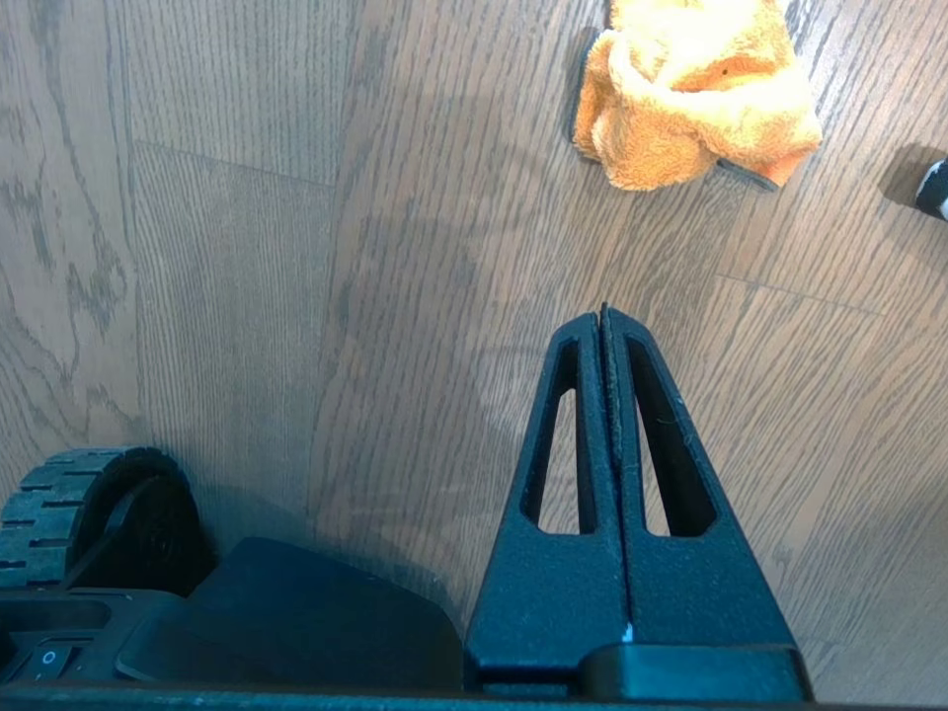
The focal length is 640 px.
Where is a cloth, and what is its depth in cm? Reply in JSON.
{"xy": [694, 88], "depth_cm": 32.0}
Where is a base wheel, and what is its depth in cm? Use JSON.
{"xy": [61, 514], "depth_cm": 38.4}
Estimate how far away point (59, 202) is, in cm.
40.7
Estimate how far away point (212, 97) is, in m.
0.38
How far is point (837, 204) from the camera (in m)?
0.40
